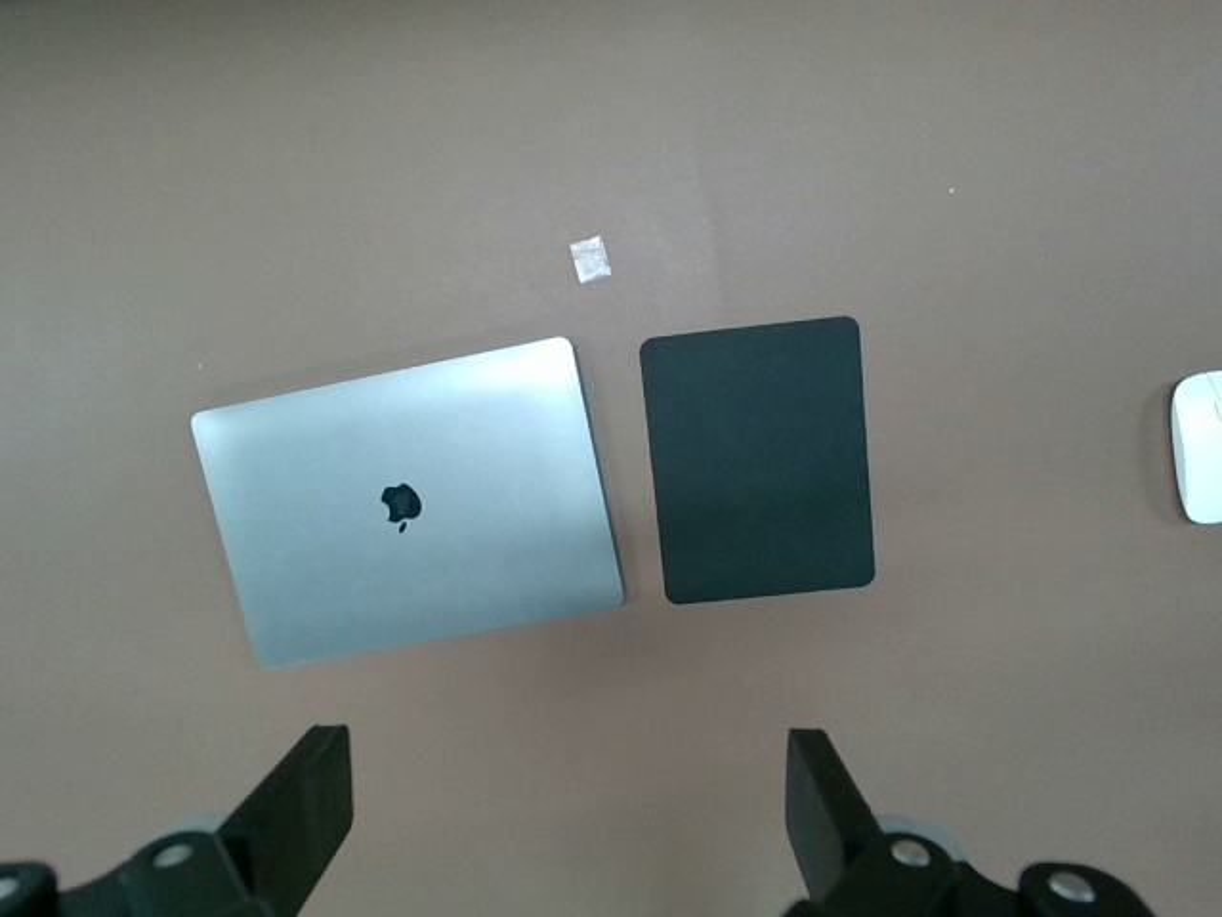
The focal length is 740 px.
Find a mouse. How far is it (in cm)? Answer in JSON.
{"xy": [1194, 438], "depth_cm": 53.6}
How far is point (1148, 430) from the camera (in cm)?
54.7
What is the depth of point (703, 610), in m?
0.583
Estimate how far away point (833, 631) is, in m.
0.581
